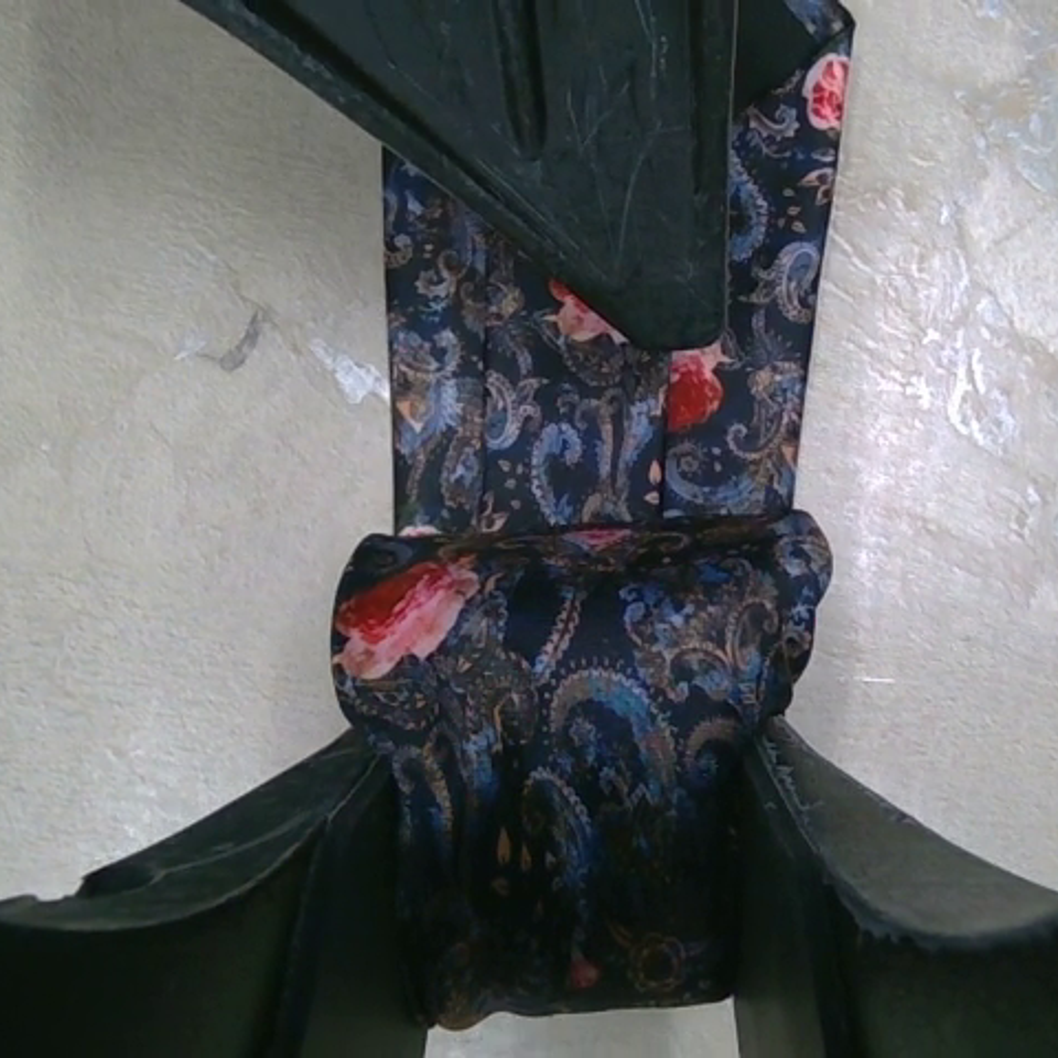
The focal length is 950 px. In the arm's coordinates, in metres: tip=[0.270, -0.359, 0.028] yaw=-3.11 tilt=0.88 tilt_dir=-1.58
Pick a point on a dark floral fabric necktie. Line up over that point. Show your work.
Dark floral fabric necktie: at (574, 611)
Going straight down, the gripper lands at: (589, 689)
Error right in the image ≈ -0.003 m
Error up in the image ≈ 0.014 m
Image right, in the arm's axes = (cos(yaw), sin(yaw)) = (cos(-3.11), sin(-3.11)) = (-1.000, -0.032)
Image up, in the arm's axes = (-sin(yaw), cos(yaw)) = (0.032, -1.000)
Move = error right × image right + error up × image up = -0.003 × (-1.000, -0.032) + 0.014 × (0.032, -1.000) = (0.003, -0.014) m
Target = tip + move = (0.270, -0.359) + (0.003, -0.014) = (0.273, -0.373) m
Length of the move = √(0.003² + (-0.014)²) = 0.014 m
Lined up before the move (within 0.02 m)? 0.014 < 0.02, so yes
